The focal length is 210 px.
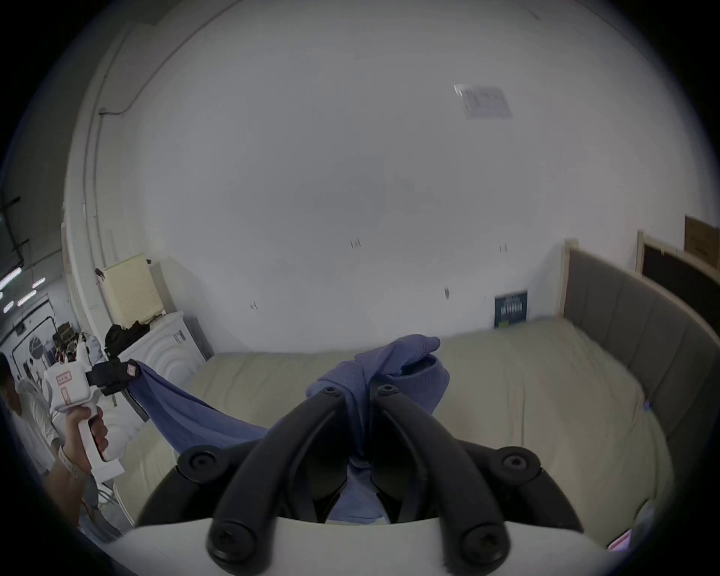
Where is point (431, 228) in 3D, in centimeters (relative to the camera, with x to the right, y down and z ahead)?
(27.7, -23.2, 78.2)

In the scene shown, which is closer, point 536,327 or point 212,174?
point 536,327

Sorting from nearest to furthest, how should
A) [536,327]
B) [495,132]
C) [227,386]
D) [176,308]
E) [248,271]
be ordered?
[495,132] → [536,327] → [227,386] → [248,271] → [176,308]

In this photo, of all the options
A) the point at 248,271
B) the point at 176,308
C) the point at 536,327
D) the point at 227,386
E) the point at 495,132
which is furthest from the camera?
the point at 176,308

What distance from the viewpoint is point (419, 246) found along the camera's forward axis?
81.5 centimetres

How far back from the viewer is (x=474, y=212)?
723mm

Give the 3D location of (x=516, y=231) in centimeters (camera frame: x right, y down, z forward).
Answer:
(64.8, -23.3, 70.8)

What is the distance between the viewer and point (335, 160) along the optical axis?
749 millimetres

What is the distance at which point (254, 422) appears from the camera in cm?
60.8

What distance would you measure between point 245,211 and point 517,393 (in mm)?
1302

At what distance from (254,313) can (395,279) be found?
794 mm

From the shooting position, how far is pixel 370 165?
737 millimetres

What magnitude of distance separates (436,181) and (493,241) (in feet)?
1.092

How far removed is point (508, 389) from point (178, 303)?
2021 millimetres

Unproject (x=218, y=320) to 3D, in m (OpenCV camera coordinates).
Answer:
(-0.936, 0.209, 1.196)

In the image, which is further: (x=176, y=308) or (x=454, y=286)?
(x=176, y=308)

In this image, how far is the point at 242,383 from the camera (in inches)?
33.29

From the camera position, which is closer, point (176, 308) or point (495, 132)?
point (495, 132)

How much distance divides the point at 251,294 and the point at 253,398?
1.804ft

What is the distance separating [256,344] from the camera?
118.9 cm

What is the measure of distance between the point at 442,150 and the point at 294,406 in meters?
1.099

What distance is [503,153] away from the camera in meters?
0.606

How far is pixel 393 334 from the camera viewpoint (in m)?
0.977
